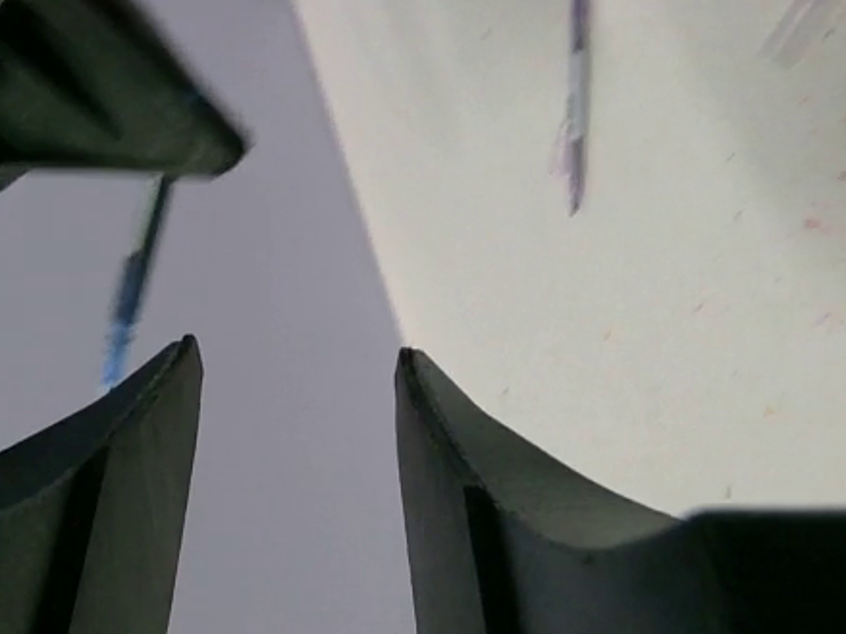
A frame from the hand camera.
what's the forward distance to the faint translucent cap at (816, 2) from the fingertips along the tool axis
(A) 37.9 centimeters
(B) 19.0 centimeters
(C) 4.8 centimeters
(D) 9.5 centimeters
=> (B) 19.0 centimeters
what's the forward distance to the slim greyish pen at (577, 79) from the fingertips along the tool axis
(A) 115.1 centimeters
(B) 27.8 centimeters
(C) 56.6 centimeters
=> (B) 27.8 centimeters
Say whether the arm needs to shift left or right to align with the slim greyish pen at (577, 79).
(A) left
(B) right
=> (B) right
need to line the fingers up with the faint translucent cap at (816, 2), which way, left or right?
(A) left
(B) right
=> (B) right
